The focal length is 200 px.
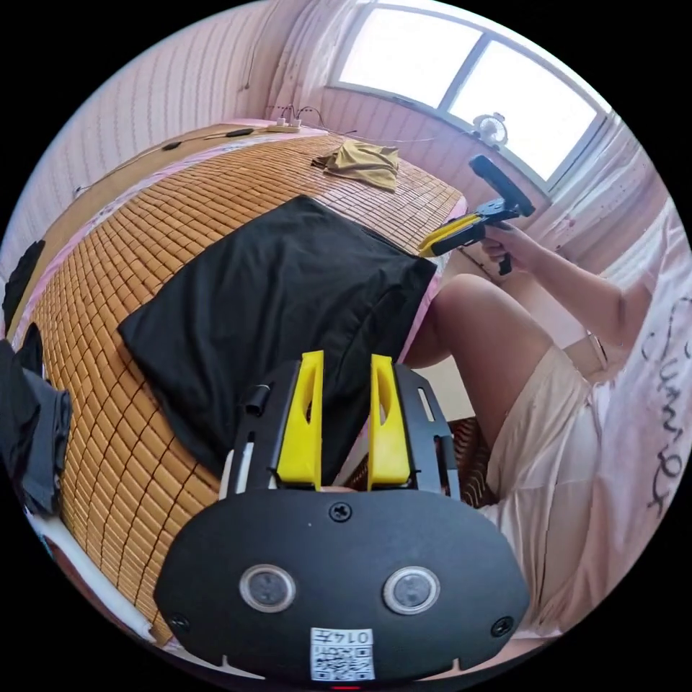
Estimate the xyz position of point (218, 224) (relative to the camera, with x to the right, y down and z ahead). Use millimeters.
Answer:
(-248, -246, 294)

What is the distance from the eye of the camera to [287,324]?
24.5 cm

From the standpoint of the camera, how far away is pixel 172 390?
0.573ft

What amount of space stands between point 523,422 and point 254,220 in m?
0.550

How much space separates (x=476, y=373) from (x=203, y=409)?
39.8 centimetres

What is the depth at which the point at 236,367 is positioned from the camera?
0.208 meters

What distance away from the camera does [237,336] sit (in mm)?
220

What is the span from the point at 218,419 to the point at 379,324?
23.4 centimetres

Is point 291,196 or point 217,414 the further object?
point 291,196

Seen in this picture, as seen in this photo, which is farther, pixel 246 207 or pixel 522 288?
pixel 522 288

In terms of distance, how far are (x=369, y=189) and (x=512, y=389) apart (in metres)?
0.606

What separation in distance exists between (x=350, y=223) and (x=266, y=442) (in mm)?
418

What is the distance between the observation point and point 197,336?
0.679 feet

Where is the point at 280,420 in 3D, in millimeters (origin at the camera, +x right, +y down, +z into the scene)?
(-27, 27, 77)

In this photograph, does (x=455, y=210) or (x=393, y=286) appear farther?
(x=455, y=210)

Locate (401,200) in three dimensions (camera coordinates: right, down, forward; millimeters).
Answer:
(161, -466, 502)

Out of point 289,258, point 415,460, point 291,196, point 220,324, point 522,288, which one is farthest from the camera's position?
point 522,288

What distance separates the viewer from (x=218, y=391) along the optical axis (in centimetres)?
19.2

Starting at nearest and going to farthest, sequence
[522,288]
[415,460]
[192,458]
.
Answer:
[415,460]
[192,458]
[522,288]

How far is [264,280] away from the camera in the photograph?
261mm

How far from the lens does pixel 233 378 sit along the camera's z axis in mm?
202

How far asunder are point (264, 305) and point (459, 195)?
1.107 metres

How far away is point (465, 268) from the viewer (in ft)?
4.718
